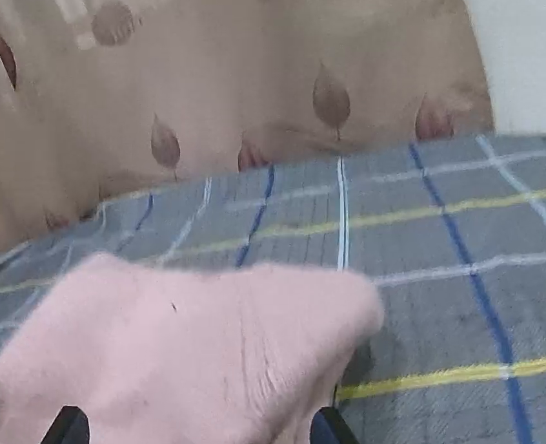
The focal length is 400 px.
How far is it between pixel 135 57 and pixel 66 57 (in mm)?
129

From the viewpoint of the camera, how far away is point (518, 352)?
0.654 ft

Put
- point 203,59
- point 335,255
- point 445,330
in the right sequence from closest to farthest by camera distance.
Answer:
point 445,330, point 335,255, point 203,59

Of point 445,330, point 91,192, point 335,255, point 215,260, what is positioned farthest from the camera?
point 91,192

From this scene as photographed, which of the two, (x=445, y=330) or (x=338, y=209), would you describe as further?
(x=338, y=209)

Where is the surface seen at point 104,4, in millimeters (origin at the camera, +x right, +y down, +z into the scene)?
(-245, -370, 537)

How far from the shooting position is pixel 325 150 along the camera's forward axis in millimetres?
594

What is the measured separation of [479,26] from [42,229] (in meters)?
0.92

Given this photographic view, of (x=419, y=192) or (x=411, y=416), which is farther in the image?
(x=419, y=192)

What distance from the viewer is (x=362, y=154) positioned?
57.4 centimetres

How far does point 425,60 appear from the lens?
1.631ft

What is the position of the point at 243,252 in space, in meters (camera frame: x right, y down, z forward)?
(-0.032, 0.033, 0.427)

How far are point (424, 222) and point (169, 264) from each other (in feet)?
0.94

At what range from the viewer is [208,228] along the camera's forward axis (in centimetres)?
51.2

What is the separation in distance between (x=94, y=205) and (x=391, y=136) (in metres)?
0.56

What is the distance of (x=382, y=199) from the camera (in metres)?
0.45

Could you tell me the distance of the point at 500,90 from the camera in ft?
1.60

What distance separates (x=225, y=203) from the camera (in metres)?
0.58

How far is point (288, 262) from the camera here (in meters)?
0.38

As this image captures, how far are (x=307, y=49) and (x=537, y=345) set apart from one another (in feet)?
1.47

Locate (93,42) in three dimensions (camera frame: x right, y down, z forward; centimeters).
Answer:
(-27.6, -31.5, 56.8)

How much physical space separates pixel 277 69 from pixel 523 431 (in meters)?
0.51
